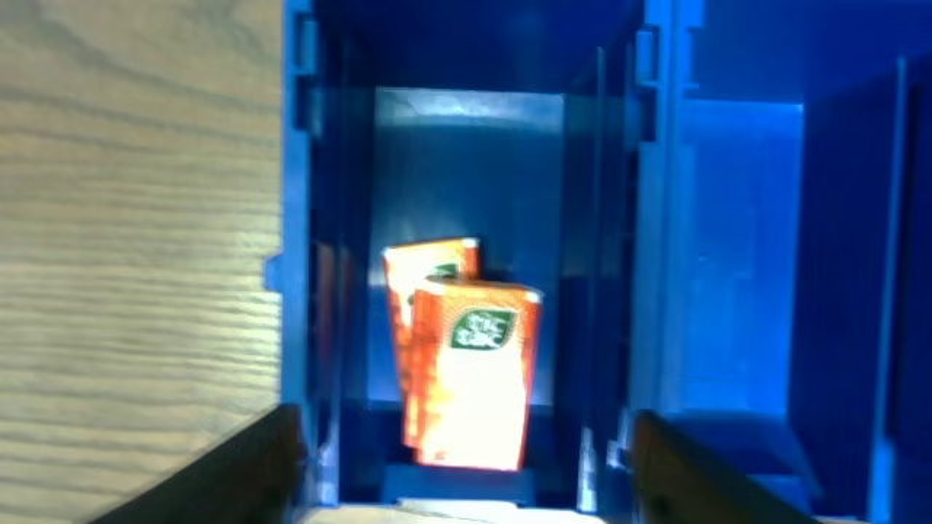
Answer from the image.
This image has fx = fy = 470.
Suppose you drive the end effector forward by 3 in. Would you still come up short of the blue tray at column 728, row 262?
Answer: yes
left or right of the gripper, the blue tray at column 728, row 262?
Answer: right
